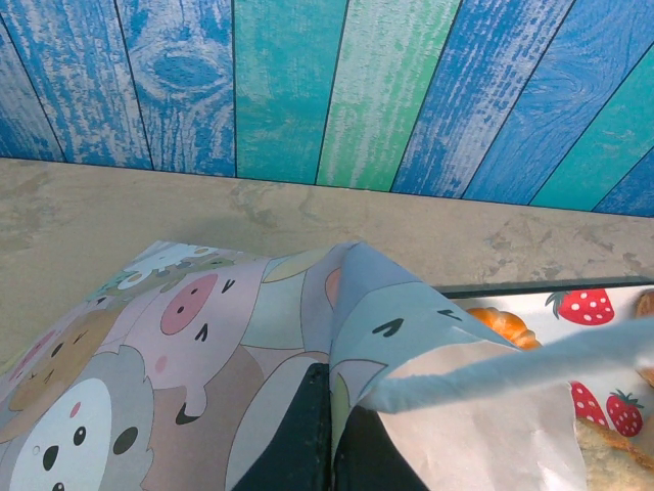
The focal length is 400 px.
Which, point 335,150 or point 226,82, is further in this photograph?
point 335,150

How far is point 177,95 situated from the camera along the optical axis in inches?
15.48

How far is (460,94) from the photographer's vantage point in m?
0.401

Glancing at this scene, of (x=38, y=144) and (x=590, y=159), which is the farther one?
(x=590, y=159)

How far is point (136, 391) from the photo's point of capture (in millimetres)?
156

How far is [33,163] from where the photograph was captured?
0.421 metres

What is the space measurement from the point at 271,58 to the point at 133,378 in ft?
1.008

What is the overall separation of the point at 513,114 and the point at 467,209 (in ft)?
0.385

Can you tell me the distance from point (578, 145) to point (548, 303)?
7.43 inches

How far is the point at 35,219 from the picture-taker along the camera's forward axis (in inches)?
15.04

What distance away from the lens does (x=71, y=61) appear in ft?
1.190

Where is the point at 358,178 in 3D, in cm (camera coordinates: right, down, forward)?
(3.5, -8.2, 48.4)

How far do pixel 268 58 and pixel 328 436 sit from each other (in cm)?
36.6

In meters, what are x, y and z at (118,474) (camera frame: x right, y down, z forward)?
(-0.072, 0.078, 0.135)

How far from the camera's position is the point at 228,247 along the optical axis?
399 millimetres

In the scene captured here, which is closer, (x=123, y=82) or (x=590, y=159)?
(x=123, y=82)

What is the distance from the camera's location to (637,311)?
417 mm

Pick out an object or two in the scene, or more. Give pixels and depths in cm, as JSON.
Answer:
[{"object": "strawberry-print tray", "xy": [531, 307], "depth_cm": 40.5}]
